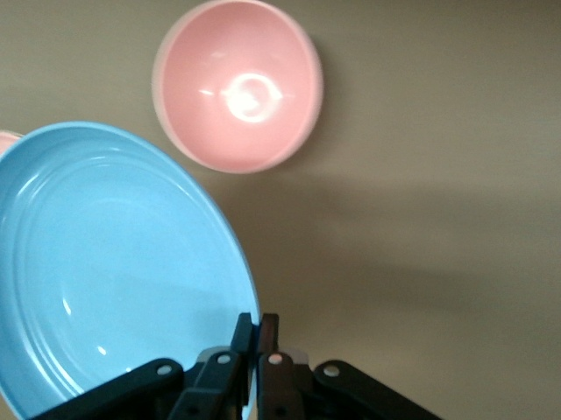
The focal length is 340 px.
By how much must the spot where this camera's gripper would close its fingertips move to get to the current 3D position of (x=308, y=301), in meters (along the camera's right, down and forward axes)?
(0.038, 0.034, 0.190)

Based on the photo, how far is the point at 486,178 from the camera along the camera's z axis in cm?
30.4

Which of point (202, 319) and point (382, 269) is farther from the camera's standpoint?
point (382, 269)

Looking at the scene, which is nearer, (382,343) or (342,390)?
(342,390)

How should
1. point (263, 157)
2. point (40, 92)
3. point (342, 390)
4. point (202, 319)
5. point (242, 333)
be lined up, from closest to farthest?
point (342, 390)
point (242, 333)
point (202, 319)
point (263, 157)
point (40, 92)

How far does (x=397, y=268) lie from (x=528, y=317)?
0.133 m

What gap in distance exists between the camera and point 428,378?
1.154 feet

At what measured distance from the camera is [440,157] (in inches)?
12.06

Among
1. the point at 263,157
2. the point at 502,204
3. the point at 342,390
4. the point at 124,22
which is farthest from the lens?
the point at 124,22

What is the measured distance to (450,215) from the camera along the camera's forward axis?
31.5cm

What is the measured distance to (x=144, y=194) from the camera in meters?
0.157

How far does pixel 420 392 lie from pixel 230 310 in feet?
0.973

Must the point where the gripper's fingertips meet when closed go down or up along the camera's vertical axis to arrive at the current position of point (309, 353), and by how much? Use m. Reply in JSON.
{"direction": "down", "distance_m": 0.094}

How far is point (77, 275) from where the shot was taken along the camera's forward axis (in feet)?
0.569

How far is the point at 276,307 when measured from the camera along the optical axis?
0.361 m

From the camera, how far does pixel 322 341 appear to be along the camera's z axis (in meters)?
0.361

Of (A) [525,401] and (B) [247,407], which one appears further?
(A) [525,401]

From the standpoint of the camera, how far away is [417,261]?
32.8 centimetres

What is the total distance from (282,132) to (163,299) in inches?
7.12

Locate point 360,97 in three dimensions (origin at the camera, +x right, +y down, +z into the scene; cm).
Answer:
(7.1, -10.4, 30.8)

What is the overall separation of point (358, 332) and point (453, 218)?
149mm

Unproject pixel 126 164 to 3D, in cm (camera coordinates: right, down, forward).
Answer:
(-7.1, -2.2, 15.3)

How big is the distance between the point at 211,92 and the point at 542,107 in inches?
11.36

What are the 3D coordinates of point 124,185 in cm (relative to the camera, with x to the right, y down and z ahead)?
(-7.4, -1.2, 15.8)

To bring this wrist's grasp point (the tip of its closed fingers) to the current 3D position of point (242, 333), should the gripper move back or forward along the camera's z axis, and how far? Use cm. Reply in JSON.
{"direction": "back", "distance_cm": 2.5}

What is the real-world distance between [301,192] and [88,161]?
0.681ft

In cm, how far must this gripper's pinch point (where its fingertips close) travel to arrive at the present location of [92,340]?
9.2
